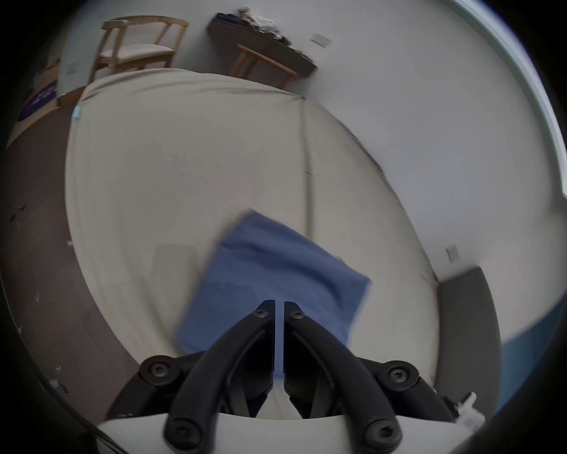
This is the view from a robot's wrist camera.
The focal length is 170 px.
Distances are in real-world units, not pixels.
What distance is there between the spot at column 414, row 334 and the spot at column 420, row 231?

101.9 centimeters

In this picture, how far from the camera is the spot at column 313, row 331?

7.2 centimeters

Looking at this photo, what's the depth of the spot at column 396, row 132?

92.9 centimeters

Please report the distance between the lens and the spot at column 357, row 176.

64.6 centimeters

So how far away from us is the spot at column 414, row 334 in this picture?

43.2 centimeters

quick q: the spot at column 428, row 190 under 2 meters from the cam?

yes

